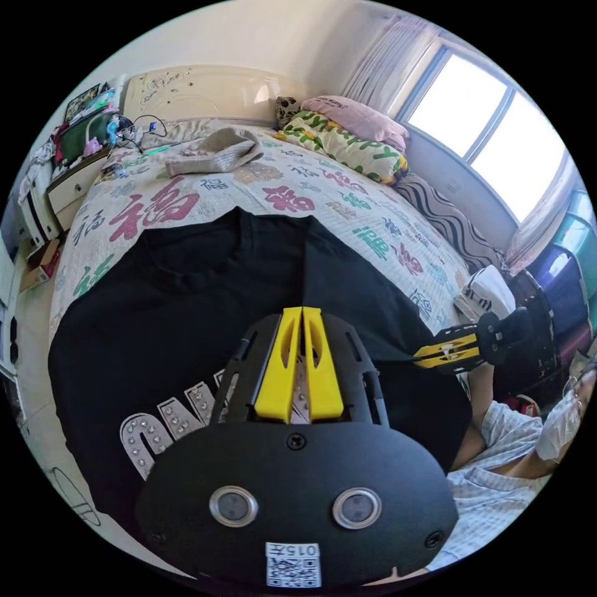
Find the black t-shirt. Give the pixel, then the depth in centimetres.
<186, 298>, 21 cm
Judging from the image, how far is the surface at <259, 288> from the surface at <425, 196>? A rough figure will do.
145 cm.
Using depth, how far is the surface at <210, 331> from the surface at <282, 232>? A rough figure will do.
25 cm.
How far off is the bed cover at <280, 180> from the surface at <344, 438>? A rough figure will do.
64 cm.
